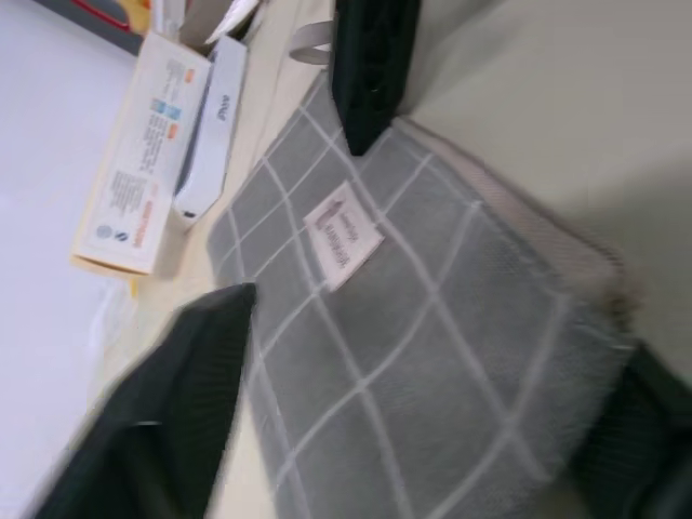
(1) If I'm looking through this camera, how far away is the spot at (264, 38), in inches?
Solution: 15.5 inches
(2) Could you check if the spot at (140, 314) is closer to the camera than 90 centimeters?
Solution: yes
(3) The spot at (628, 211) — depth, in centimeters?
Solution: 8.0 centimeters
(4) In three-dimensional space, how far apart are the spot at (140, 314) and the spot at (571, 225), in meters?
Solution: 0.471 meters
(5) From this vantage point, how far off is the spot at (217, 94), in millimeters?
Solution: 381 millimeters
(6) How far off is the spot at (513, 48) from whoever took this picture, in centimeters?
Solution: 12.2 centimeters
